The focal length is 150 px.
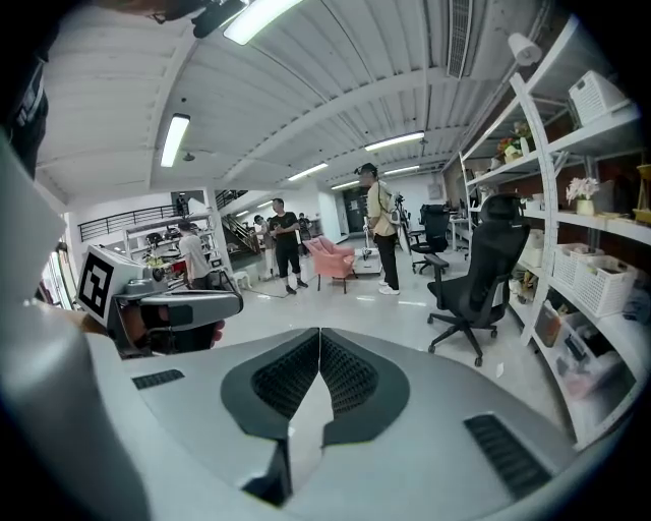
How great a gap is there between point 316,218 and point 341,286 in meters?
3.881

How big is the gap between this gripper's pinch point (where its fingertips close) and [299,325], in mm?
1814

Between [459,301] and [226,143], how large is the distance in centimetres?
383.2

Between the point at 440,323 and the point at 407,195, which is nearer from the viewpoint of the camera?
the point at 440,323

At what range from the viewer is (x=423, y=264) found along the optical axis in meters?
2.715

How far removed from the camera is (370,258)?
8.929 feet

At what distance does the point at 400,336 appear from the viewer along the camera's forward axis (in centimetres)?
124.0

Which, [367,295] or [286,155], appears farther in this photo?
[286,155]

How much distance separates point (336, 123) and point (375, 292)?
3019 mm

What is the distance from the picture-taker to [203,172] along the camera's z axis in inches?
112.15

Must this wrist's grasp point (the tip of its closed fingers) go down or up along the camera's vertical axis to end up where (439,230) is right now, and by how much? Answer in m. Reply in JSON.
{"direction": "up", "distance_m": 0.490}

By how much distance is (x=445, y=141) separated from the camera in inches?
116.81

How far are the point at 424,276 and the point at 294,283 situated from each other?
2.443 metres

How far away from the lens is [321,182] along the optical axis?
5.855 m

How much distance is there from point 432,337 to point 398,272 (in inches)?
66.66

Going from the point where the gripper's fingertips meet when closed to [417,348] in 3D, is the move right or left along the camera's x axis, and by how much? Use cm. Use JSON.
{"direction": "right", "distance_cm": 80.0}

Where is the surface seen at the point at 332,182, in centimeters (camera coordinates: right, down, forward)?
(40.6, -304.7, 607.2)

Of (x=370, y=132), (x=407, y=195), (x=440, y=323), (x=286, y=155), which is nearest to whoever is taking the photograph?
(x=440, y=323)

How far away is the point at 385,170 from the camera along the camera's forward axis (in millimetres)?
4945

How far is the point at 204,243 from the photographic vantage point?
295.8cm

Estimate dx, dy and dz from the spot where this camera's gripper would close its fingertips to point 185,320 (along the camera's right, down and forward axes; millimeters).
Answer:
(-126, 10, 7)

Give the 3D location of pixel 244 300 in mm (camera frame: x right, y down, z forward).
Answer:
(-1466, 856, 2659)

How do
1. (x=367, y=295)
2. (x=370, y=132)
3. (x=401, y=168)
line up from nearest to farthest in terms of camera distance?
(x=367, y=295) → (x=370, y=132) → (x=401, y=168)

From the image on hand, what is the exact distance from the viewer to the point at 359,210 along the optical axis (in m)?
6.115

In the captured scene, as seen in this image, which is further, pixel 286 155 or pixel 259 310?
pixel 286 155

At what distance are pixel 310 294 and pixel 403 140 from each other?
339.7cm

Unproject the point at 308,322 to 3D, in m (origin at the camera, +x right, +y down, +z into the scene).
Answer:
(-0.165, 0.804, 1.760)
